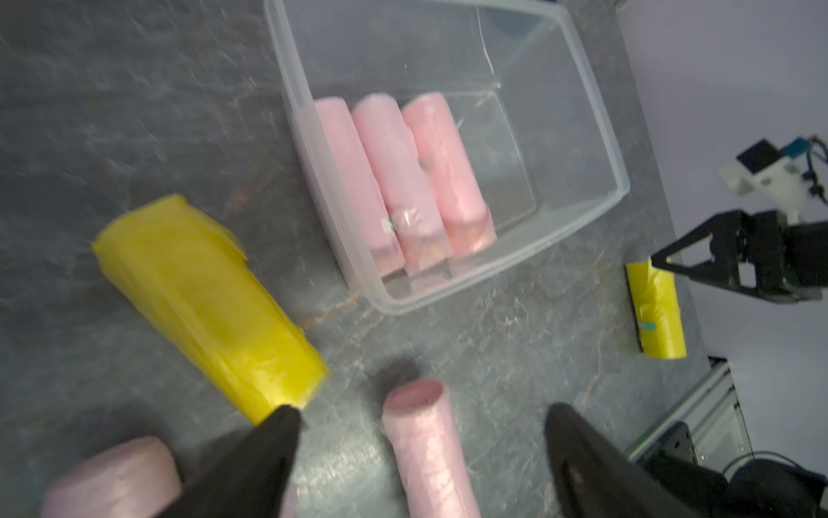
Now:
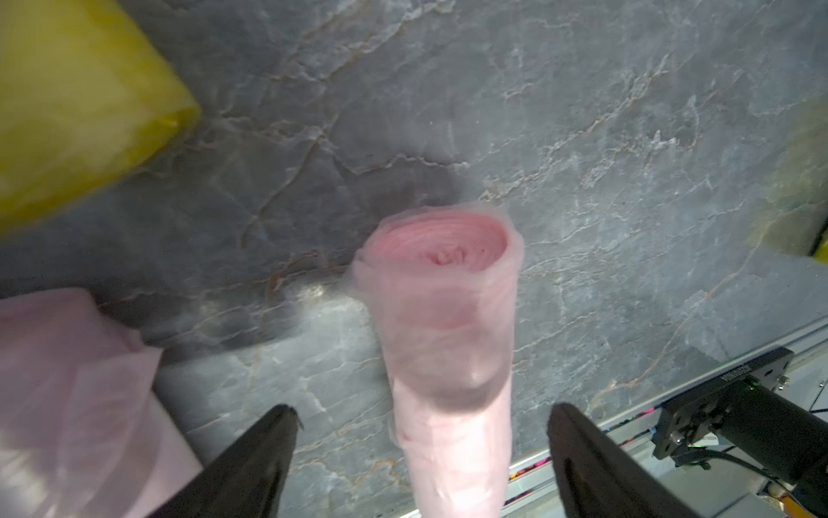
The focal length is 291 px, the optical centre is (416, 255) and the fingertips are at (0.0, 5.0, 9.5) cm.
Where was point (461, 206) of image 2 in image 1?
[422, 377]
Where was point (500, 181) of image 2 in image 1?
[438, 360]
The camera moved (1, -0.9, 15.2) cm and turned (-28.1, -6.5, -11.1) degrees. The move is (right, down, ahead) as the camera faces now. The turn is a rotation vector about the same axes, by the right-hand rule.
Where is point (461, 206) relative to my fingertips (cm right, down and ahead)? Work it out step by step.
Same point in image 1: (422, 377)
Lens distortion: small, but non-square pixels can throw off triangulation
Estimated depth ≈ 12.5 cm
Right of the camera = (x - centre x) · depth / focal length = (461 - 416) · 12.5 / 291 = 1.9 cm
Down from the camera = (y - centre y) · depth / focal length = (206 - 255) · 12.5 / 291 = -2.1 cm
Offset = (right, down, depth) - fingertips = (1.9, -2.1, 12.5) - (0.0, 5.0, 9.5) = (1.9, -7.1, 3.0) cm
Would the fingertips close on that exact spot? no
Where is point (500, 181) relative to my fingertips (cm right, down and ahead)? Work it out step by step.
Same point in image 1: (438, 360)
Lens distortion: small, but non-square pixels can throw off triangulation
Estimated depth ≈ 12.8 cm
Right of the camera ≈ 3.7 cm
Down from the camera ≈ -3.0 cm
Offset = (right, down, depth) - fingertips = (3.7, -3.0, 12.8) - (0.0, 5.0, 9.5) = (3.7, -8.0, 3.3) cm
Would the fingertips close on that exact spot? no
